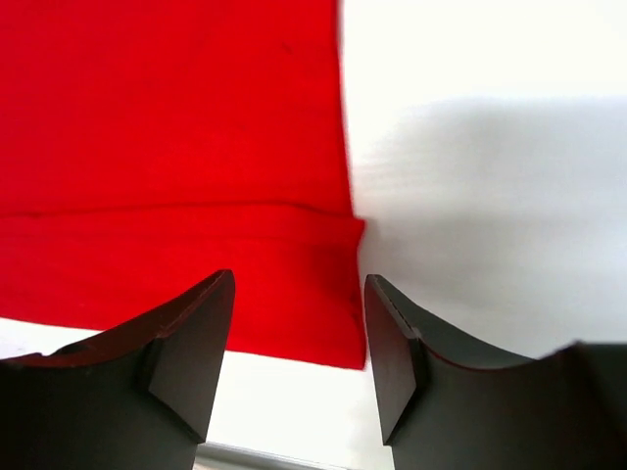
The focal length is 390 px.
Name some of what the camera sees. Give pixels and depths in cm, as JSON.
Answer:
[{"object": "red shirt", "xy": [176, 117], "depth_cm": 20.3}]

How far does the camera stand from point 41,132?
0.770 feet

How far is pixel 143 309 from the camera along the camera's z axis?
0.276 m

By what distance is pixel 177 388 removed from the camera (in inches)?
3.60

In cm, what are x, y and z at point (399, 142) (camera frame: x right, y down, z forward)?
(4.0, -4.6, 17.8)

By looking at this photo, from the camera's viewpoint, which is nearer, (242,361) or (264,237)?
(264,237)

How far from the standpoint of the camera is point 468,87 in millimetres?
160

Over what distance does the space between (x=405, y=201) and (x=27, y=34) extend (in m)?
0.222

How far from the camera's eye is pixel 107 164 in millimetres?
230

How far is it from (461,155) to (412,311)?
3.87 inches

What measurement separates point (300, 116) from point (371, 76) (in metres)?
0.038

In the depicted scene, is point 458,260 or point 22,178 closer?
point 458,260

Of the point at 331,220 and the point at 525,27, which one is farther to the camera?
the point at 331,220

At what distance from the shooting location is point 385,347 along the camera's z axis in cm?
10.9

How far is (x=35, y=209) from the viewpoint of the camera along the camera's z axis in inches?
10.42

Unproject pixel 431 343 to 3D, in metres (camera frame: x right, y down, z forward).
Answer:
(0.025, 0.022, 0.082)

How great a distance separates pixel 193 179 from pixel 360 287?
0.112 m

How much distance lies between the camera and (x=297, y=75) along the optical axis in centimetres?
17.6
